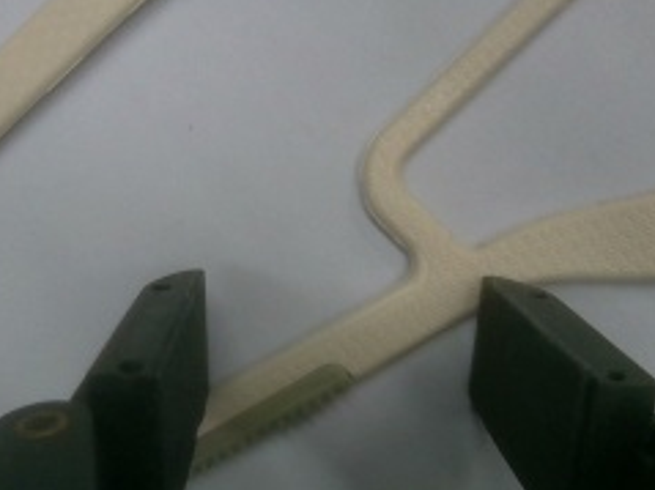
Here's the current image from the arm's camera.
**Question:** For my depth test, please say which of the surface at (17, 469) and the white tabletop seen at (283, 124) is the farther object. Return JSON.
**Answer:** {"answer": "white tabletop seen at (283, 124)"}

